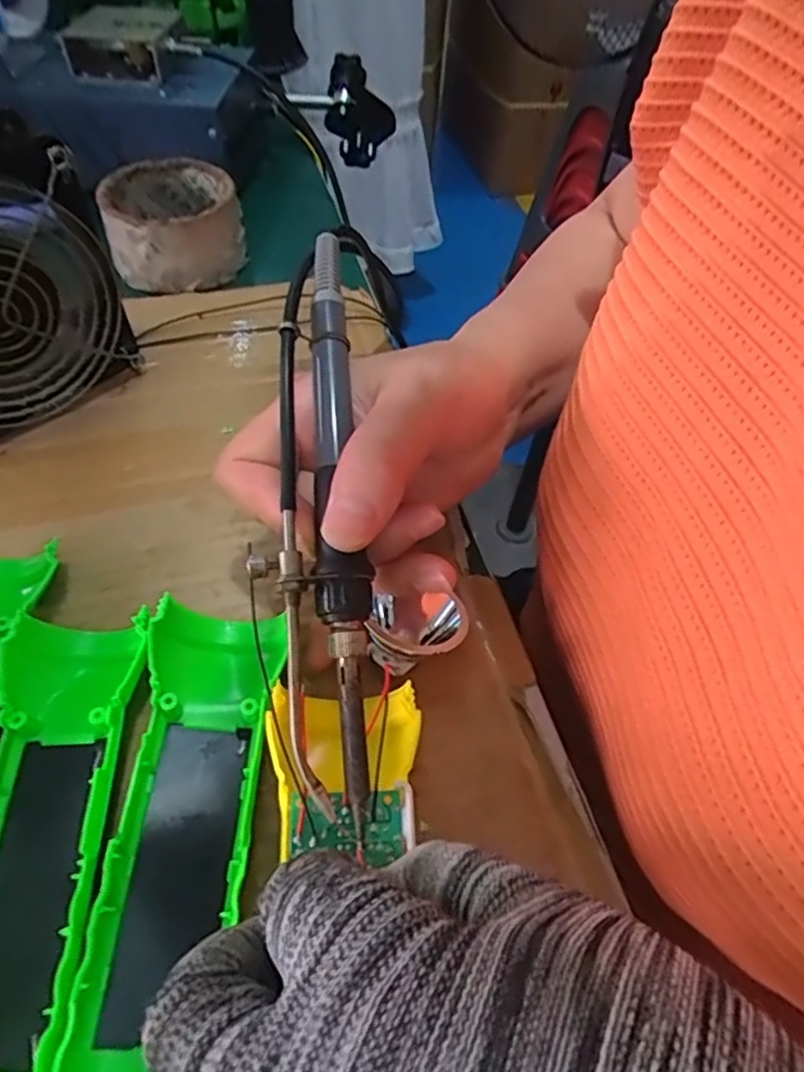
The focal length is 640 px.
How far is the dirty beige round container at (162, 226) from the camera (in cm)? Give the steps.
Endpoints: (102, 225), (244, 225)
Actual size ≈ 9.3 cm
Size in pixels = 244 − 102 = 142 px
Depth = focal length × actual size / size in pixels = 640 × 9.3 / 142 = 41.9 cm
